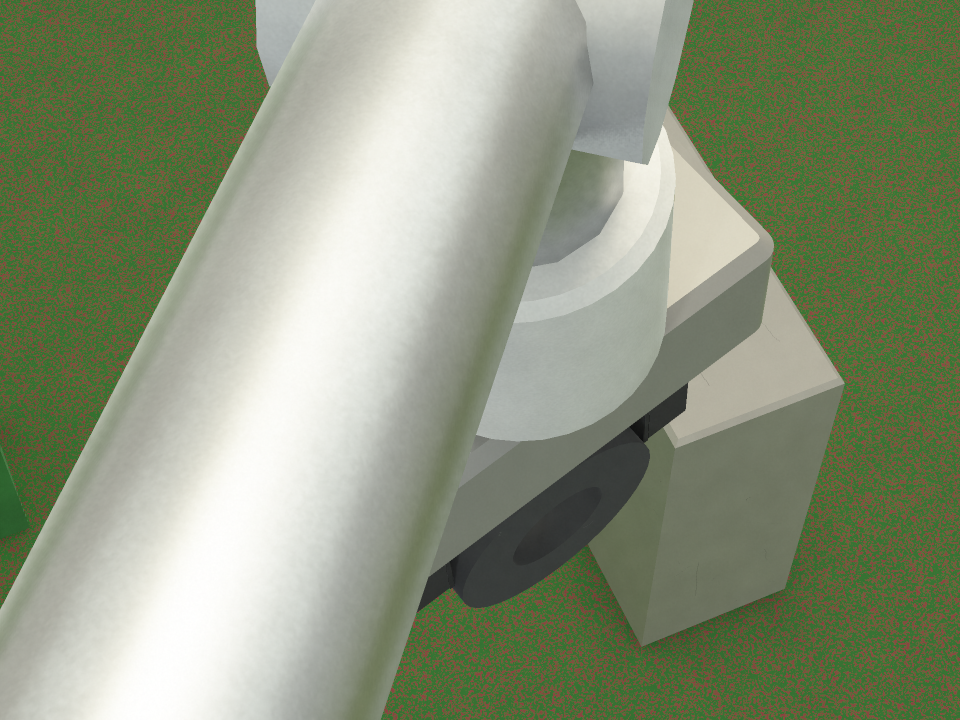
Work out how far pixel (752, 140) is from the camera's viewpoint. 1930 millimetres
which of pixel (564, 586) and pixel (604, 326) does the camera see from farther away pixel (564, 586)
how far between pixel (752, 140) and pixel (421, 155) 1695 millimetres
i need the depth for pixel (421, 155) 267 millimetres
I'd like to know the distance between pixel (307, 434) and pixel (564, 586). 1449 millimetres
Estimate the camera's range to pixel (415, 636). 1641 millimetres
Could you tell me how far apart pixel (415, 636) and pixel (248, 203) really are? 1401 millimetres
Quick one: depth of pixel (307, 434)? 232 millimetres
